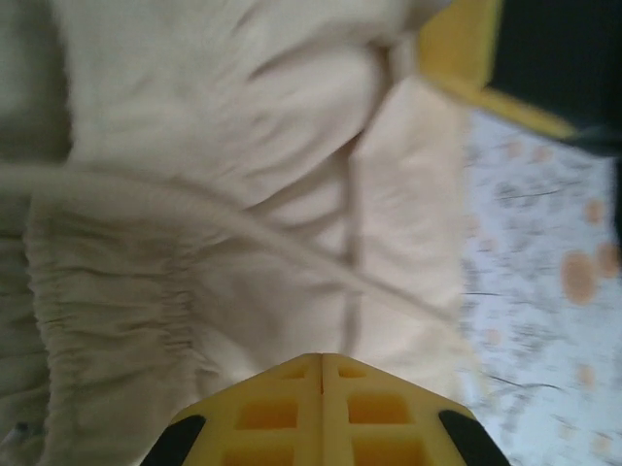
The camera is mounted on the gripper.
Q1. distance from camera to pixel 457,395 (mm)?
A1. 208 mm.

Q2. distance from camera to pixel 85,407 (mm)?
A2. 132 mm.

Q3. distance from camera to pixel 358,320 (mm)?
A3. 186 mm.

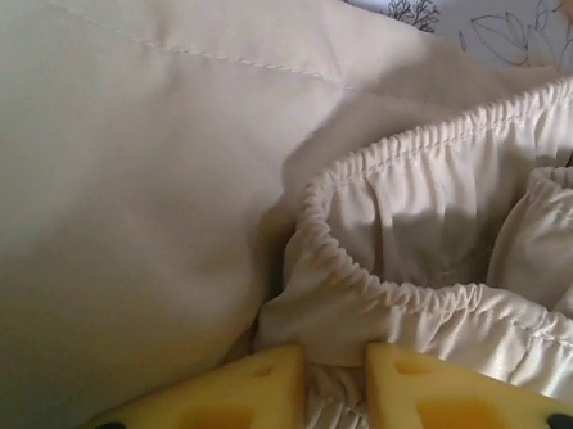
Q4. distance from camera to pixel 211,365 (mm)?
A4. 98 mm.

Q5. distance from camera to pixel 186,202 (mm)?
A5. 101 mm.

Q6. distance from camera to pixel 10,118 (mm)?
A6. 89 mm.

